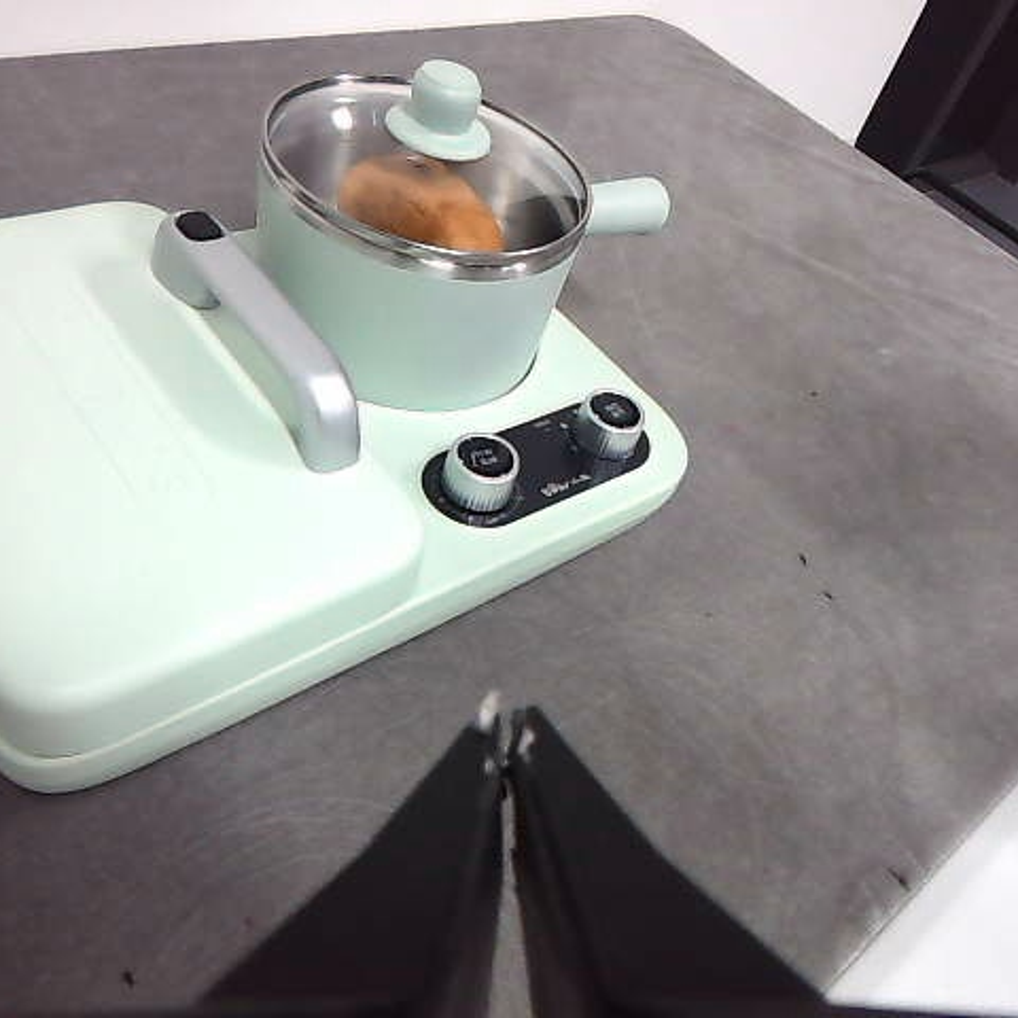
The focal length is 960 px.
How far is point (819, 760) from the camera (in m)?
0.464
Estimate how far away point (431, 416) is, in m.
0.473
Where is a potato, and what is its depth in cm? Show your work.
Pixel: (423, 202)
Edge pixels: (342, 181), (498, 220)
Span in pixels = sqrt((498 - 342)^2 + (220 - 181)^2) = 161 px
Physical span ≈ 7.7 cm
Distance from the camera = focal length * physical span / span in pixels = 960 * 7.7 / 161 = 45.9 cm
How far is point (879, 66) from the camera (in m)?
1.525
